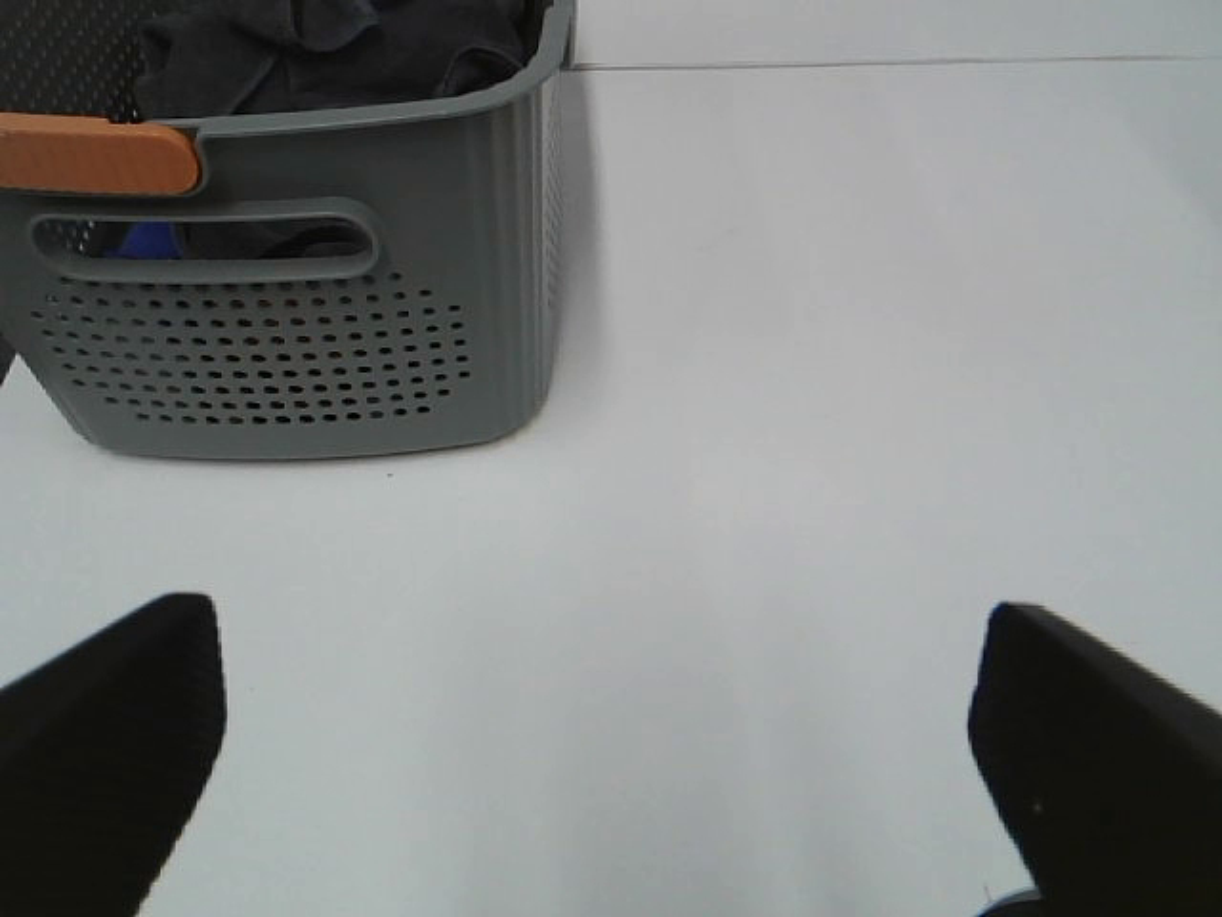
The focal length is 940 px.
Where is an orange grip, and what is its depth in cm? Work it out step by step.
Location: (96, 155)
Edge pixels: (98, 193), (102, 117)
Size in pixels = √((102 - 98)² + (193 - 117)²) = 76 px
Physical size ≈ 2.4 cm
Depth = focal length × physical size / size in pixels = 940 × 2.4 / 76 = 29.7 cm
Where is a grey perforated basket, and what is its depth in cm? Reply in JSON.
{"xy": [308, 325], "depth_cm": 38.0}
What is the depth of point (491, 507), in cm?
43.8
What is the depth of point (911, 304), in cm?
52.1
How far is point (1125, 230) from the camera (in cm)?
56.1
